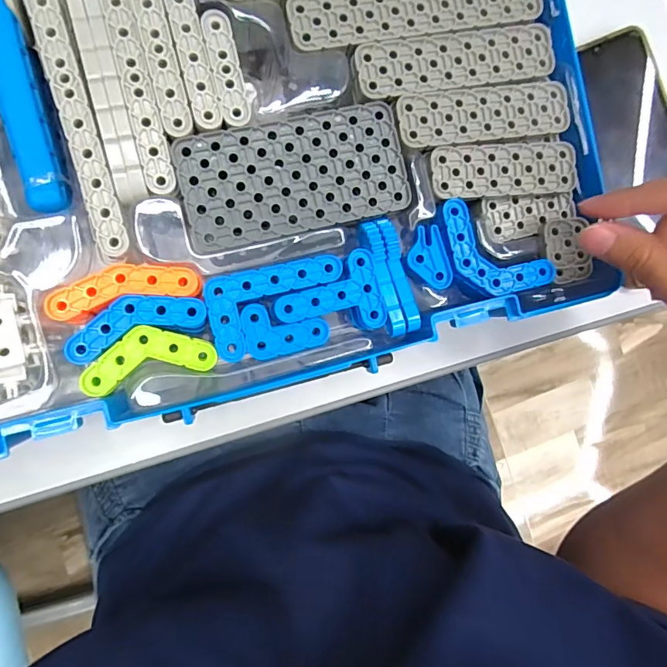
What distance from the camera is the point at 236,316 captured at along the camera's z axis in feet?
0.665

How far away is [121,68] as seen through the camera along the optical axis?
0.191 m

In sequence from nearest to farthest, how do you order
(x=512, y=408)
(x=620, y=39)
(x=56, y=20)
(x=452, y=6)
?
(x=56, y=20), (x=452, y=6), (x=620, y=39), (x=512, y=408)

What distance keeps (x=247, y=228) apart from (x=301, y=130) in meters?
0.051

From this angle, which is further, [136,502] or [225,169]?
[136,502]

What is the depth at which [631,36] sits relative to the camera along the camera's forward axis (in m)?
0.292

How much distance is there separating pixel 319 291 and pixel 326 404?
0.096 metres

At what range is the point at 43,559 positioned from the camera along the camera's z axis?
2.605 feet

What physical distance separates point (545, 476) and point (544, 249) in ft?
2.857

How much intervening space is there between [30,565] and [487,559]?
879 millimetres

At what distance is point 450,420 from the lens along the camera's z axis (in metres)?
0.438

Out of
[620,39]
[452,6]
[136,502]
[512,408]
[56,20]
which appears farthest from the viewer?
[512,408]

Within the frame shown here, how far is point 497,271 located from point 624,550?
0.625 feet

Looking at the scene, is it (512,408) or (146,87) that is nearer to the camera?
(146,87)

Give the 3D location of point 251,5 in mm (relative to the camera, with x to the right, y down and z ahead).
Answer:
(-36, -143, 200)

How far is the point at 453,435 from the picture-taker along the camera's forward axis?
0.434 metres

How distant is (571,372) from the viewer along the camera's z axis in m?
0.978

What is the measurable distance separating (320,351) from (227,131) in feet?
0.345

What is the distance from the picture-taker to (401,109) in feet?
0.699

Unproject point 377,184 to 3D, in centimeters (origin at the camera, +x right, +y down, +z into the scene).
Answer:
(2.1, -6.9, 21.2)

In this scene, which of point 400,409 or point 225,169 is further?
point 400,409

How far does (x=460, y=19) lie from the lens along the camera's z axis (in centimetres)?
21.7

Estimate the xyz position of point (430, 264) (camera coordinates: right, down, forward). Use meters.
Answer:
(0.046, -0.033, 0.218)
